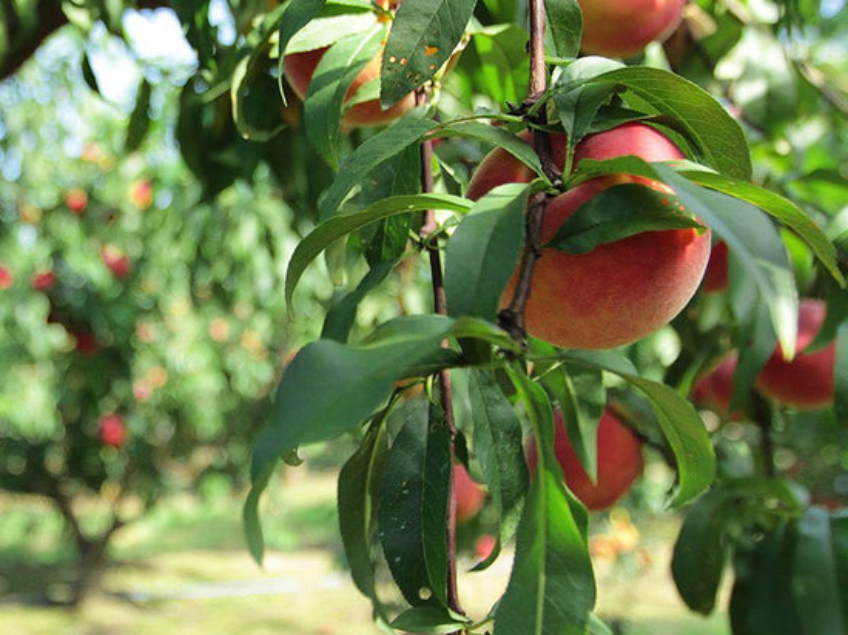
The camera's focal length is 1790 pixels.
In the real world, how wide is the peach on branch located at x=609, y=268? 2.7 in
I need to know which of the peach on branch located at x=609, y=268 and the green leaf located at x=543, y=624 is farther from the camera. the peach on branch
